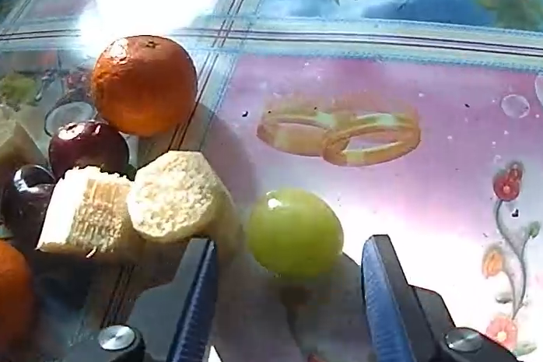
**Question:** Judging by the image, how wide do you think the green grape seen at (294, 233) is in centimetres?
**Answer:** approx. 2.5 cm

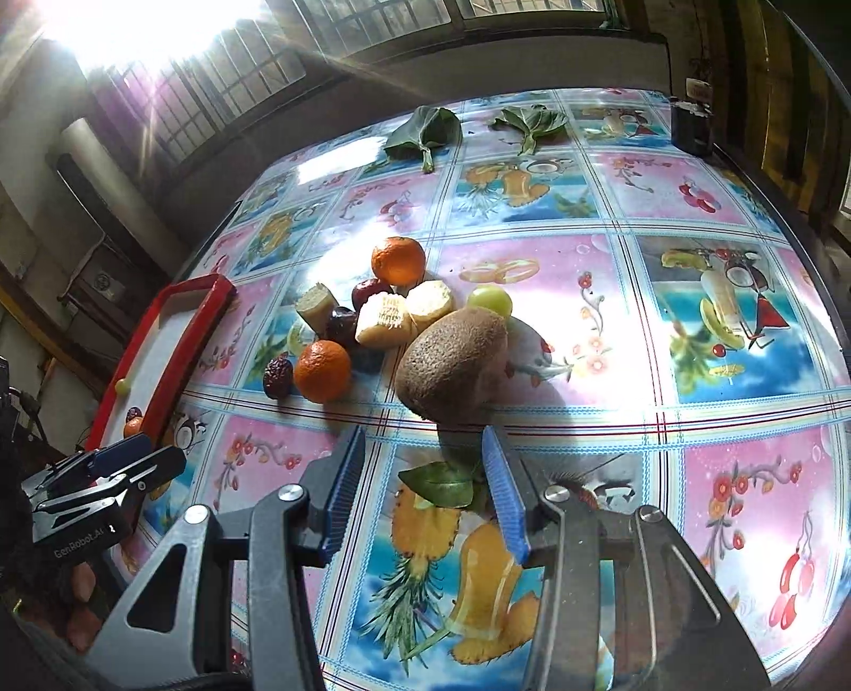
**Question:** Judging by the image, how wide do you think the brown kiwi is in centimetres?
**Answer:** approx. 5.8 cm

